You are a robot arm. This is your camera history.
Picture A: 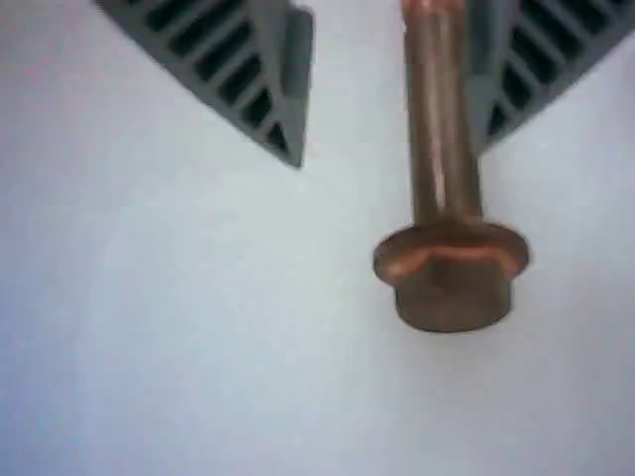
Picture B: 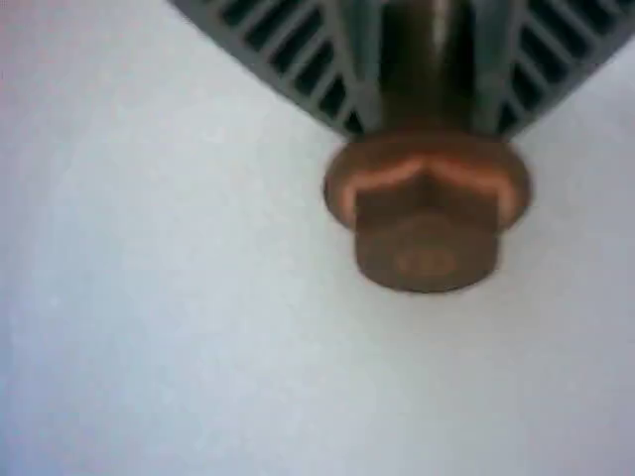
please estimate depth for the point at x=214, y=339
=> around 15.3 centimeters
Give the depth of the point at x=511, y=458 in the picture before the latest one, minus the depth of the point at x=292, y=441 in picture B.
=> 3.6 centimeters
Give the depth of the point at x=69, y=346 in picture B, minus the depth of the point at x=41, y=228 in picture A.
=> -2.4 centimeters
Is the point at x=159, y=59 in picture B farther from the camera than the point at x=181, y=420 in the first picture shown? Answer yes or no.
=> no
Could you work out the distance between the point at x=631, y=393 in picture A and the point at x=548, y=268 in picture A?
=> around 7.1 centimeters
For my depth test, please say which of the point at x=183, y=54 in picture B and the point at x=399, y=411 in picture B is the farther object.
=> the point at x=399, y=411 in picture B
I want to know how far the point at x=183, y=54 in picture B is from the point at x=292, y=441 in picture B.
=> around 13.6 centimeters
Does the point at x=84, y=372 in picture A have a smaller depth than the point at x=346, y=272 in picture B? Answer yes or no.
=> no
